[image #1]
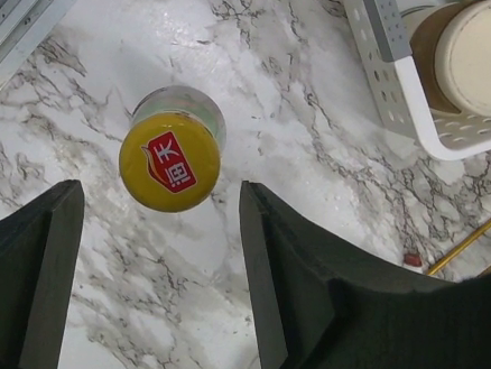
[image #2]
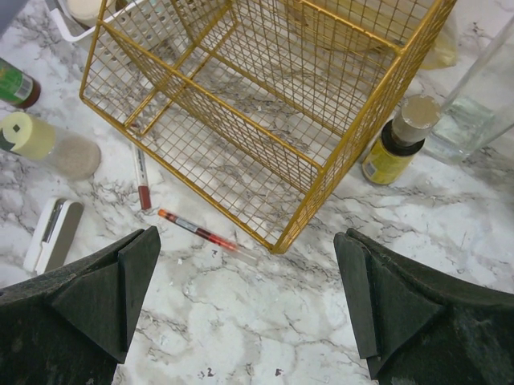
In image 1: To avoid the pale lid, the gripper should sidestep left.
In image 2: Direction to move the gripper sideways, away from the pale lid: right.
